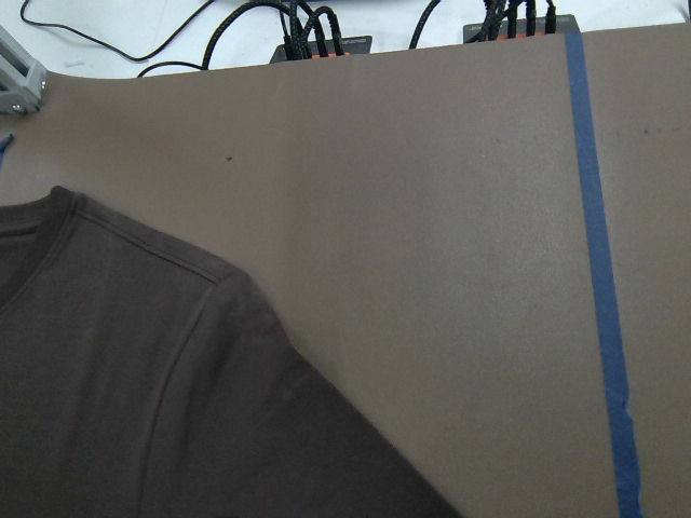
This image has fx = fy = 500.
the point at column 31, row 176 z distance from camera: 36cm
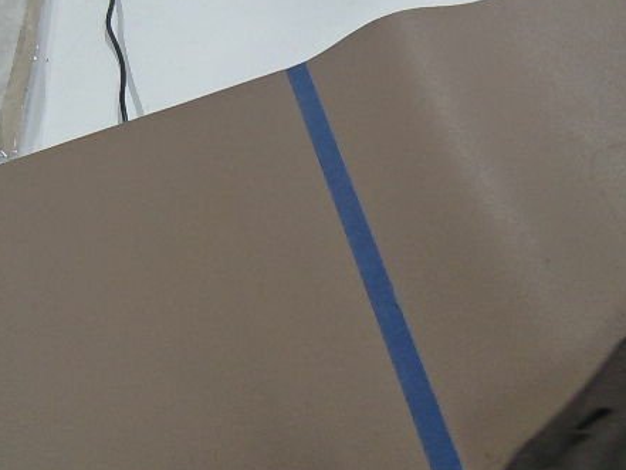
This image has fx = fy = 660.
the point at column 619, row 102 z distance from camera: 28cm
